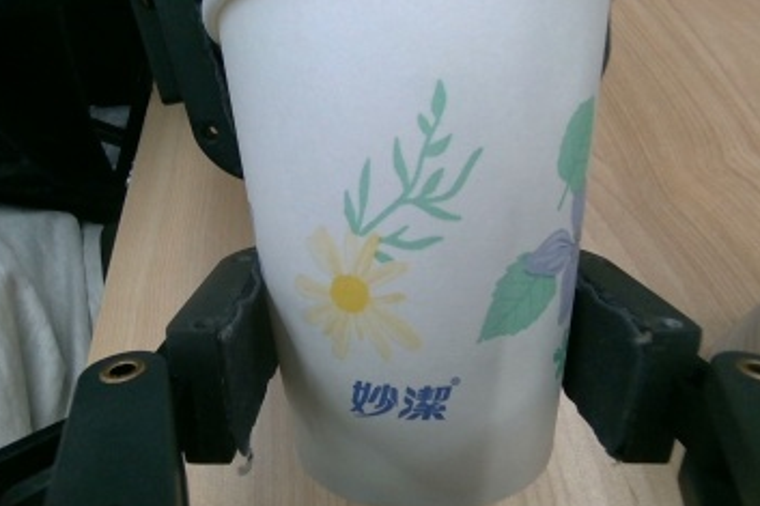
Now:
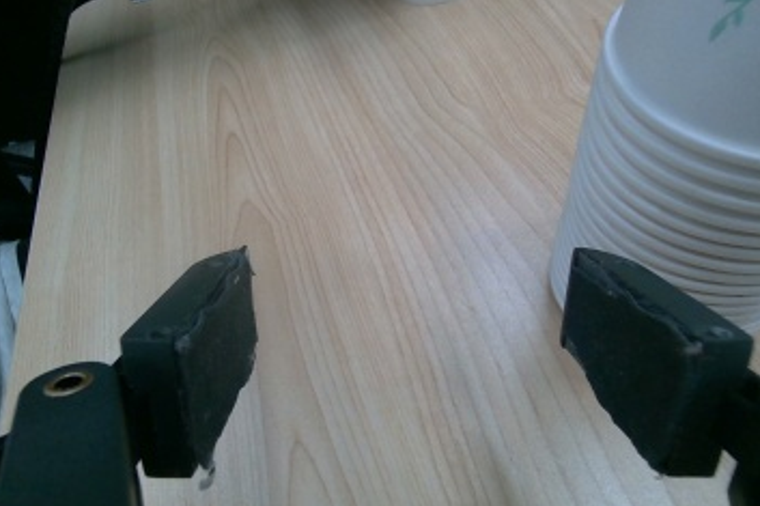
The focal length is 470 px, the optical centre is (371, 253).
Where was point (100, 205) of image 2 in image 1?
[189, 211]
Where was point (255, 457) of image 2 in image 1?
out of view
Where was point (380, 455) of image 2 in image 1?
out of view
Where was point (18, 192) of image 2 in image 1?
[105, 176]
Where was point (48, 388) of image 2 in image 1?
on the gripper
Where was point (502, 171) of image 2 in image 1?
[645, 247]
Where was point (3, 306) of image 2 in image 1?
[81, 300]
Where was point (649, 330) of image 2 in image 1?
on the gripper
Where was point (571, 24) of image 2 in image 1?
[737, 78]
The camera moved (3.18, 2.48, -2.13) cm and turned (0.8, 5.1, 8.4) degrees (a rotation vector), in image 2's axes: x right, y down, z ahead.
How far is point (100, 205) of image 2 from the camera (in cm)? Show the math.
Match in image 1: (189, 211)
Lens distortion: small
Without the rotation = (189, 211) rotated by (-0.8, -5.1, -8.4) degrees = (135, 247)
Disparity in y = 247 - 205 = 42 px
Pixels from centre = 247 - 253 = -6 px
Depth = (focal length · move down - pixels from centre · move ahead) / disparity = (470 · 2.48 - (-6) · (-2.13)) / 42 = (1165.6 - 12.78) / 42 = 1152.82 / 42 = 27.4 cm
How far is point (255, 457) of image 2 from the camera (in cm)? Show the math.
Match in image 1: out of view, so can't triangulate
Depth ≈ 17.3 cm
